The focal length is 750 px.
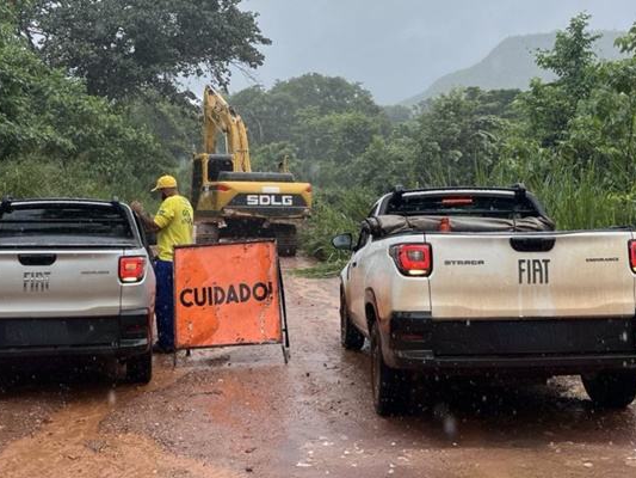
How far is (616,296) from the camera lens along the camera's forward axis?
493 centimetres

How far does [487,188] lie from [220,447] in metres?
3.60

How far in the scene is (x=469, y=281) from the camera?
4853 millimetres

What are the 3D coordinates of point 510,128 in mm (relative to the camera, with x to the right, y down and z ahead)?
(6742, -3875, 26404)

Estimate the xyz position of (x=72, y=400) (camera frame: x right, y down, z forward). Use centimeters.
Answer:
(-200, 132, 604)

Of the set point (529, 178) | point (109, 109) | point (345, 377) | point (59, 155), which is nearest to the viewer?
point (345, 377)

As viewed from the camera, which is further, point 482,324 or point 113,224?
point 113,224

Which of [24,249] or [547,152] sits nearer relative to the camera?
[24,249]

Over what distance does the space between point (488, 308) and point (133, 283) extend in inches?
109

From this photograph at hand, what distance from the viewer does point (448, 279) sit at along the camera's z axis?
4846mm

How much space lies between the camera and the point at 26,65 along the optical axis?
20407 mm

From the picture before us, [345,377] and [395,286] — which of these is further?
[345,377]

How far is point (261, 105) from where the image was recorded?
69332 mm

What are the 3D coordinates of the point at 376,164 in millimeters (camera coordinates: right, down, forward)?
(2709, -3459, 34731)

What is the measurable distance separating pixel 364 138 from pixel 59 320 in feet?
150

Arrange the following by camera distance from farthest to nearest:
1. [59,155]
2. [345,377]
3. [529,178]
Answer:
[59,155], [529,178], [345,377]

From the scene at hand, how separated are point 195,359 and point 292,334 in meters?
1.76

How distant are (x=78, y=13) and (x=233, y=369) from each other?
25605mm

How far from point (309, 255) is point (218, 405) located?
550 inches

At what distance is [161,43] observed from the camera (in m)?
30.1

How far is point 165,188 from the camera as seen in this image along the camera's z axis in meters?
8.15

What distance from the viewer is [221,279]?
24.3ft

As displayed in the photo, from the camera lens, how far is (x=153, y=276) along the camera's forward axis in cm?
655
